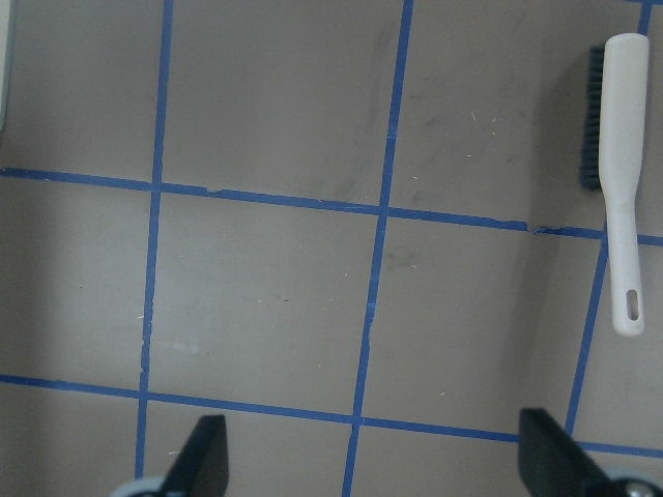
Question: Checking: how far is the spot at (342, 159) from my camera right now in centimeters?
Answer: The estimated depth of the spot at (342, 159) from the camera is 50.0 cm.

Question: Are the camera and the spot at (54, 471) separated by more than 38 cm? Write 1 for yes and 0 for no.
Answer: 1

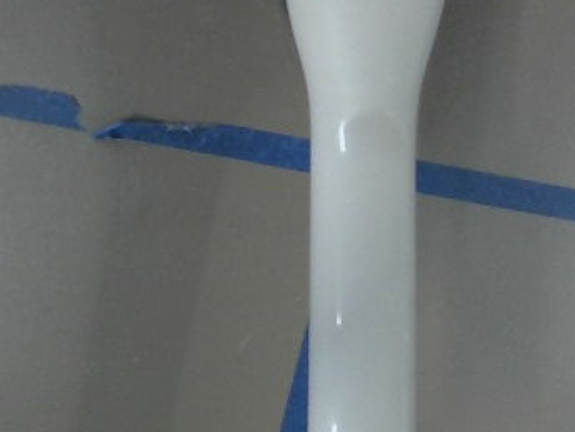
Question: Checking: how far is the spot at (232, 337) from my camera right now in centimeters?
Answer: The estimated depth of the spot at (232, 337) from the camera is 24.2 cm.

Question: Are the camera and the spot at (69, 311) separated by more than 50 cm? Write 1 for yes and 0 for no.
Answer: 0

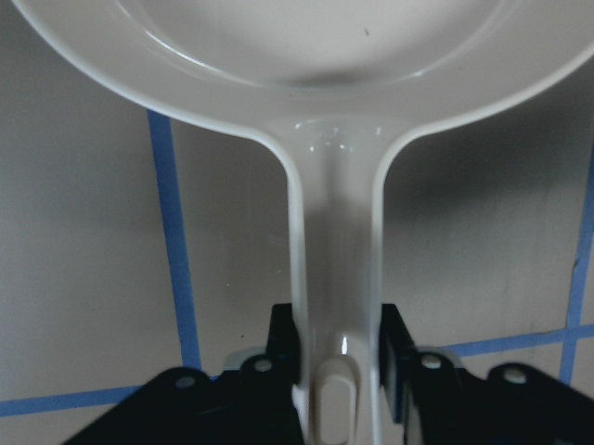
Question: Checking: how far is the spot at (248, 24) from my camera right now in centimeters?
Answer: The estimated depth of the spot at (248, 24) from the camera is 18.4 cm.

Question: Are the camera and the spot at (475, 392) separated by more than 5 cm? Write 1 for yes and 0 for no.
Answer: 1

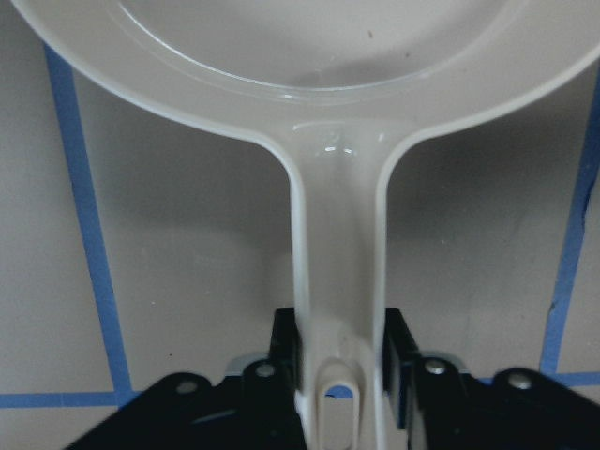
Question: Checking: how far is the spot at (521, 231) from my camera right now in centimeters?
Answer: The estimated depth of the spot at (521, 231) from the camera is 21.7 cm.

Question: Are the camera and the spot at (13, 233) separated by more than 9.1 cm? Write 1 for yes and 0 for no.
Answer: 1

